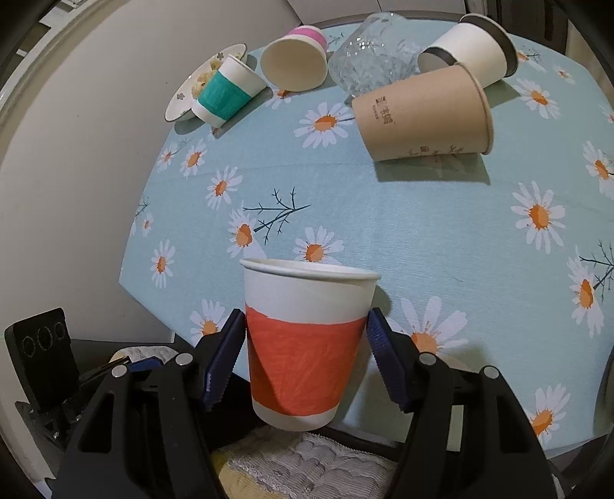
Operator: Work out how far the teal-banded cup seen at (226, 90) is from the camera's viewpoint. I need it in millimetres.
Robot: 227 millimetres.
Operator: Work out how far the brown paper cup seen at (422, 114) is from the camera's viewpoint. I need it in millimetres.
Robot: 110 millimetres.
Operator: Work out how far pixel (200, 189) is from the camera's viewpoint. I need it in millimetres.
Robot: 269 millimetres.
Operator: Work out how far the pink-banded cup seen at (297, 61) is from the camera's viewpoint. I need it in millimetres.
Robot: 189 millimetres.
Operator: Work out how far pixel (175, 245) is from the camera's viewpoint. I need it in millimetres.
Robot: 268 millimetres.
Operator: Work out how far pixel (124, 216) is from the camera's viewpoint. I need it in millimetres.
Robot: 532 millimetres.
